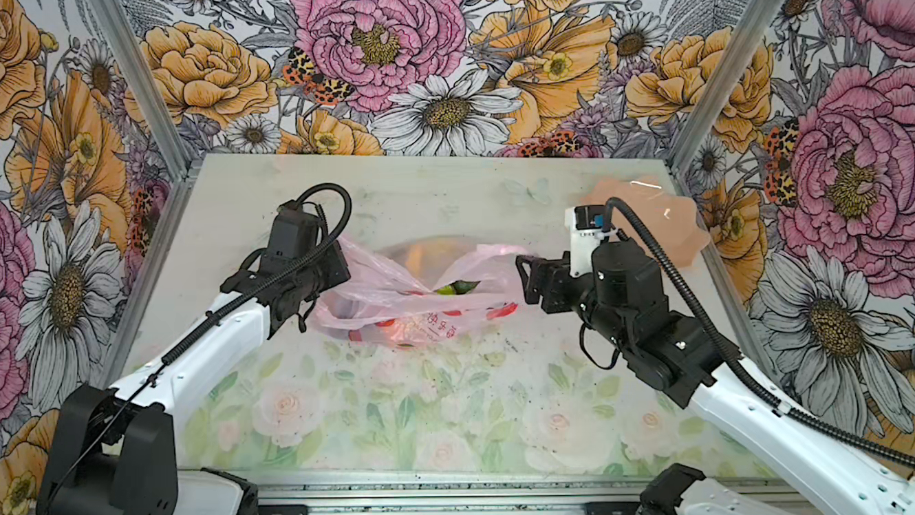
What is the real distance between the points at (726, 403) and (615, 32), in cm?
75.7
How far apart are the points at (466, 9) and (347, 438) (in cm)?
78.8
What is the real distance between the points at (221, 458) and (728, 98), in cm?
117.9
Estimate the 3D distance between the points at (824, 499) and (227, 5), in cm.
108.1
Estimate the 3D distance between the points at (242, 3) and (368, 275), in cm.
56.1
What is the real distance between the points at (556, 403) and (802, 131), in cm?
62.5
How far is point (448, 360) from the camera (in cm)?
92.8
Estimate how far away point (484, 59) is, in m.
1.07
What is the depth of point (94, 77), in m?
0.94
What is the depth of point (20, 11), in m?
0.76
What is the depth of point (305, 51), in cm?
105.6
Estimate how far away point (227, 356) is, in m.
0.54
